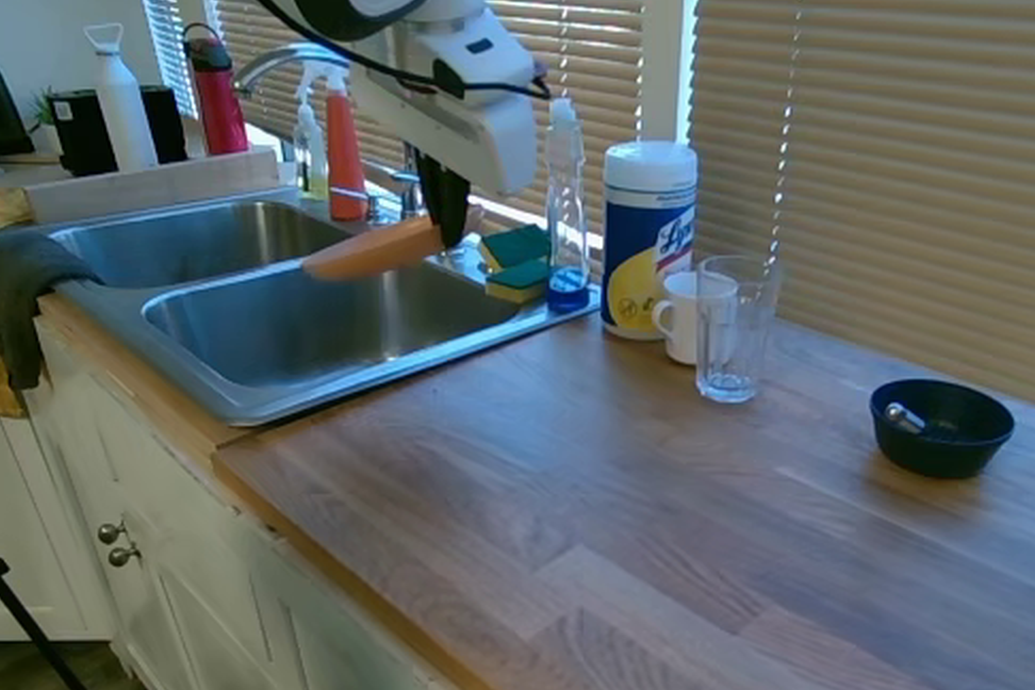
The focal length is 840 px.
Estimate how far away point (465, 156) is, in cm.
67.7
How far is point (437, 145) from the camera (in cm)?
69.5
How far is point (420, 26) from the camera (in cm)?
60.3
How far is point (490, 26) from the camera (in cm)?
63.1
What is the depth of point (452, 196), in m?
0.741
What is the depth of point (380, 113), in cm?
72.9
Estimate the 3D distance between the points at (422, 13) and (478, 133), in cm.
9.1
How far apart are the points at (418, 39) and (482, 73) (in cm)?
5.3
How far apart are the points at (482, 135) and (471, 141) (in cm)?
1.7
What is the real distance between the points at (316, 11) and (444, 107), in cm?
15.7
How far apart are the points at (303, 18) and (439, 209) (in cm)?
24.2
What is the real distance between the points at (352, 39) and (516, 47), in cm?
13.5
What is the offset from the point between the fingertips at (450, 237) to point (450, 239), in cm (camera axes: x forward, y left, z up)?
-1.1, -0.2, -0.5
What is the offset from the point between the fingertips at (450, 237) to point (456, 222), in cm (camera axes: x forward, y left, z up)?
-2.2, -0.9, 0.8
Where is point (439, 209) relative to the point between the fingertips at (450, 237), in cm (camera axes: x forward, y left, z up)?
-3.4, 0.4, 1.6
